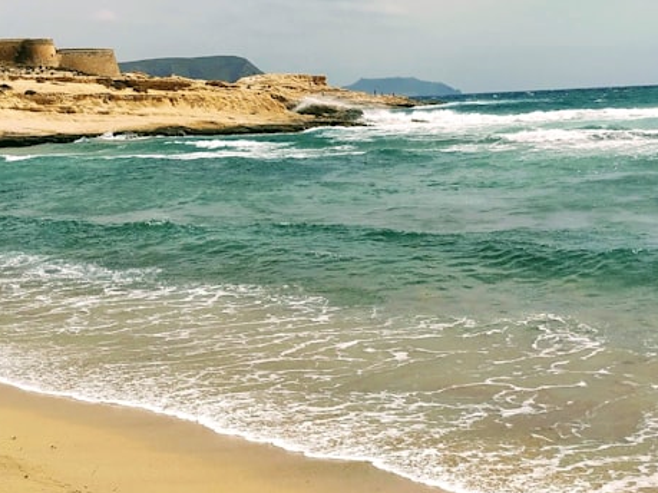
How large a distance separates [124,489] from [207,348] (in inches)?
108

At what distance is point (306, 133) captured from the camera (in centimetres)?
4064

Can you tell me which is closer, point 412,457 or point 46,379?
point 412,457

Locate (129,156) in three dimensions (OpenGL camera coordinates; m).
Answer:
(-7.26, 3.29, -26.97)

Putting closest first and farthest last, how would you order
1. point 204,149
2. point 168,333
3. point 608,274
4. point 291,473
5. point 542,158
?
point 291,473 → point 168,333 → point 608,274 → point 542,158 → point 204,149

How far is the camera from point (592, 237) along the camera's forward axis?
36.3 ft

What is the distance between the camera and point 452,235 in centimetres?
1176

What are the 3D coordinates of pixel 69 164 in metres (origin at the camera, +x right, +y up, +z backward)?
(-8.66, 2.77, -24.66)

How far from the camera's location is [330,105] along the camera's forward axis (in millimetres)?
53863

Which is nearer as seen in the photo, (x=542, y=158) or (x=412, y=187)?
(x=412, y=187)

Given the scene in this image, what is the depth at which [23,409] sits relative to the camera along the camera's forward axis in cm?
581

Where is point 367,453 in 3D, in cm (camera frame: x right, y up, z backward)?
(24, -130, -512)

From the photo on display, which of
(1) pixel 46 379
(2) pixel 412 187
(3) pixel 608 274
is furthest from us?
(2) pixel 412 187

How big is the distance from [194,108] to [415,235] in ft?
107

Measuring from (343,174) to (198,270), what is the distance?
10.9 metres

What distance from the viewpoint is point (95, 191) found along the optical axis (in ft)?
59.9

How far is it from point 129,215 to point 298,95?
136 ft

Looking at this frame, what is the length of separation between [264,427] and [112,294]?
4403 mm

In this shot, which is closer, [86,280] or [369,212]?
[86,280]

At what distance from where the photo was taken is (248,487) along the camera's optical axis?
15.3 feet

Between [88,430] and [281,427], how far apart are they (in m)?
1.35

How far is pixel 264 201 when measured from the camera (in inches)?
634

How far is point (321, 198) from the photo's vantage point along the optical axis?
16.3 metres
